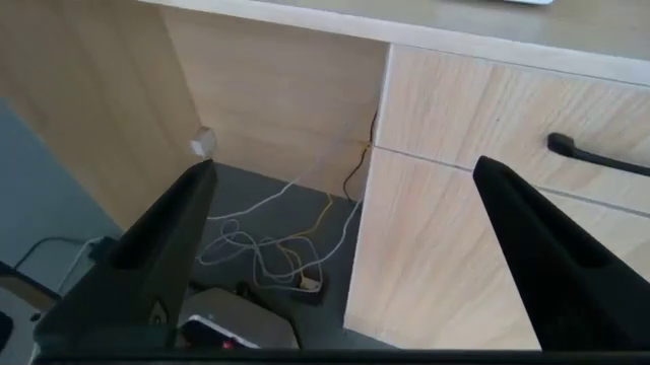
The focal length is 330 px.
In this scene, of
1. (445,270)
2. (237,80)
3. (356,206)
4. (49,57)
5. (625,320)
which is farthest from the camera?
(356,206)

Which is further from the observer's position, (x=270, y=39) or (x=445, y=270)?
(x=270, y=39)

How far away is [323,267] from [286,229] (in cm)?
20.3

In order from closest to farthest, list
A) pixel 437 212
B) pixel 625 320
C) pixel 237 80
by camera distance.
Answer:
pixel 625 320, pixel 437 212, pixel 237 80

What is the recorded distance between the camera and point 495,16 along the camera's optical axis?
0.997ft

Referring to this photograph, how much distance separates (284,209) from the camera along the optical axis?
1319mm

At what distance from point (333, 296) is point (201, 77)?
874 millimetres

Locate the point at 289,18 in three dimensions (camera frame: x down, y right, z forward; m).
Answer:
(-0.153, -0.031, 0.315)

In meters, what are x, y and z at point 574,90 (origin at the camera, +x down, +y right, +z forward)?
(-0.076, 0.213, 0.280)

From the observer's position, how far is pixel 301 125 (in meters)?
1.135

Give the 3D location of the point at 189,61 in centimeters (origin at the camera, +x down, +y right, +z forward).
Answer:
(-39.1, -44.0, 109.5)

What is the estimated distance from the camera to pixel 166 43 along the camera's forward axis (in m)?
1.039

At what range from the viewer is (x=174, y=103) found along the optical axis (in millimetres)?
1151

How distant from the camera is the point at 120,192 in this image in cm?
105.3

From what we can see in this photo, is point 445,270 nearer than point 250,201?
Yes

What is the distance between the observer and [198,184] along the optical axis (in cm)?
10.8

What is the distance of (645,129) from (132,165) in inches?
46.58

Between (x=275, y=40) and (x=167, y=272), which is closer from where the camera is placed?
(x=167, y=272)

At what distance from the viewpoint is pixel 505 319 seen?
682 millimetres

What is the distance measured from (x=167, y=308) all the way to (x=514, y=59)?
1.024ft

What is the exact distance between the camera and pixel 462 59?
28.9 centimetres

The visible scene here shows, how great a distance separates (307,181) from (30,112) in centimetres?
86.8

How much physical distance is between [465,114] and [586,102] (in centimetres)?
9.7
